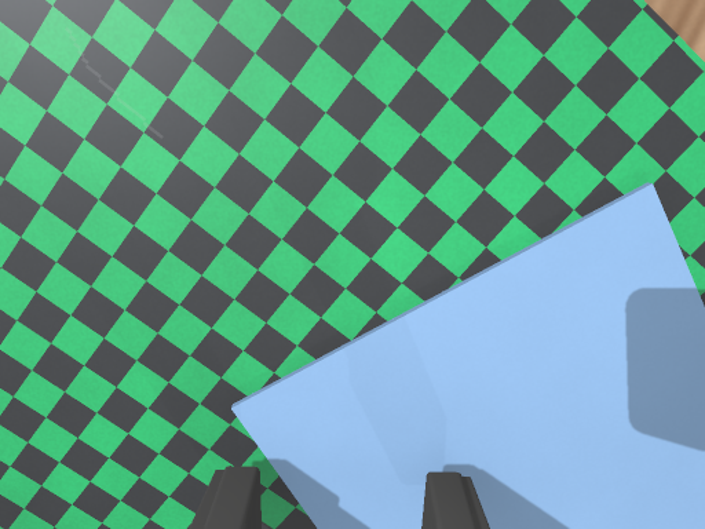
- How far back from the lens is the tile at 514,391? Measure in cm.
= 11.8
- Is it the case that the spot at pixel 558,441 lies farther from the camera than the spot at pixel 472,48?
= yes
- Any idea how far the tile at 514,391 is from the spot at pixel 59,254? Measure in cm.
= 11.0
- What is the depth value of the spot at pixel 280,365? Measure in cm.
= 11.9
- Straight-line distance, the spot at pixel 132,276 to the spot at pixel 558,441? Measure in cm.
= 10.9
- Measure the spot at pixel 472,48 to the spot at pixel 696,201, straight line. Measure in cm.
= 5.9
